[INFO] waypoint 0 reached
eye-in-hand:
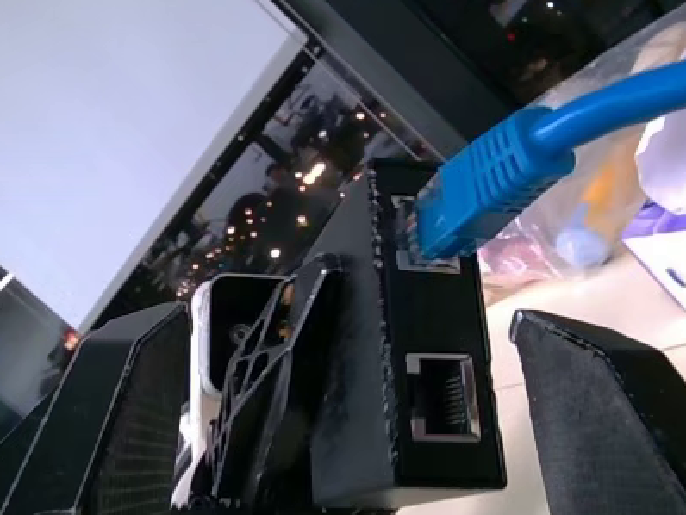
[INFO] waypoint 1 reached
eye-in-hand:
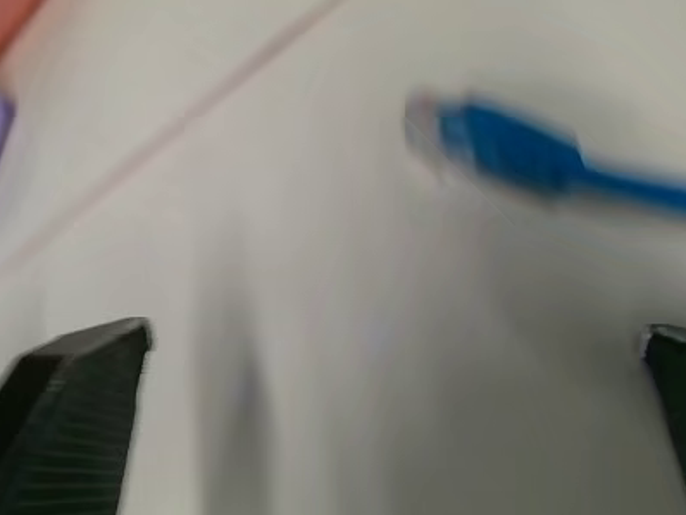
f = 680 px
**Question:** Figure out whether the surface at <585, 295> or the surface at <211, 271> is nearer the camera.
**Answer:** The surface at <585, 295>.

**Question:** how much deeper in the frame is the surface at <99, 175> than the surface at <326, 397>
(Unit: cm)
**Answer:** 9.5 centimetres.

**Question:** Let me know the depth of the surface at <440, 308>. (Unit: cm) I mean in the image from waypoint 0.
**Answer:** 10.5 centimetres.

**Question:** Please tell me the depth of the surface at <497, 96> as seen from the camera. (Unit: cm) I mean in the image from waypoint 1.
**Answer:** 13.8 centimetres.

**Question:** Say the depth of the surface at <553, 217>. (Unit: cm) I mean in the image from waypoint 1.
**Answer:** 12.0 centimetres.

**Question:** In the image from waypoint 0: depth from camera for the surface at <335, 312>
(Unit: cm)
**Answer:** 12.0 centimetres.

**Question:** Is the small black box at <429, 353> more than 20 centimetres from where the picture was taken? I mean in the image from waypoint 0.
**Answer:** No.

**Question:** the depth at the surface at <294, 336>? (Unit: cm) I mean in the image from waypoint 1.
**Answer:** 14.1 centimetres.

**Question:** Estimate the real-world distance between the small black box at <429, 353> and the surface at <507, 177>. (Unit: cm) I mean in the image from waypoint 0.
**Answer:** 3.3 centimetres.

